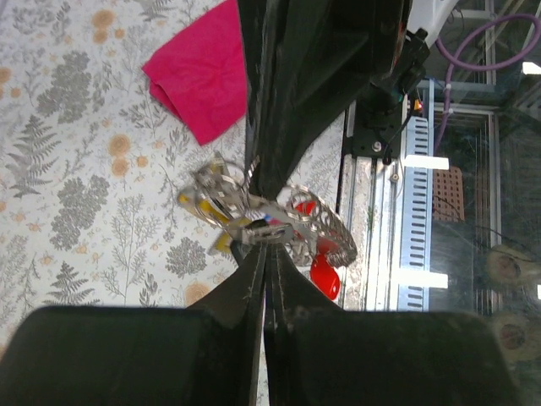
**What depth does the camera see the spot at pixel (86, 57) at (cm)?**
60.7 centimetres.

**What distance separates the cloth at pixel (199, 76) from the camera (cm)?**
53.5 centimetres.

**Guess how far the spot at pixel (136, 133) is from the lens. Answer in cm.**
55.1 centimetres.

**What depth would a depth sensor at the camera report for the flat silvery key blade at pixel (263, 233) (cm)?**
14.8 centimetres.

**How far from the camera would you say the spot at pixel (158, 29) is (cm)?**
60.7 centimetres.

